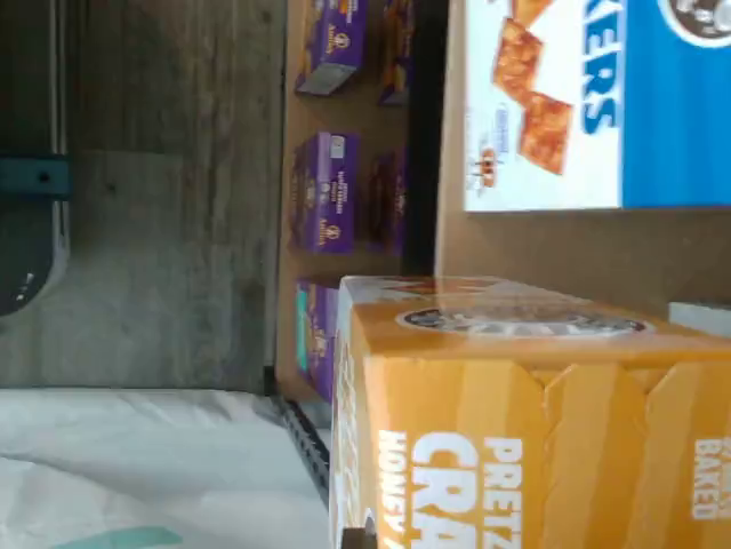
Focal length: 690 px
Figure out the depth difference between the spot at pixel [155, 486] and the closer spot at pixel [142, 514]
The spot at pixel [155, 486] is farther by 137 mm.

what's the real distance the spot at pixel [168, 332] to the spot at pixel [129, 259]
120 mm or so.

How far does the camera sit from the spot at pixel [129, 259]?
Roughly 1002 mm.

Measure the spot at pixel [142, 514] to the spot at pixel [171, 472], straight line.
Around 143 mm.

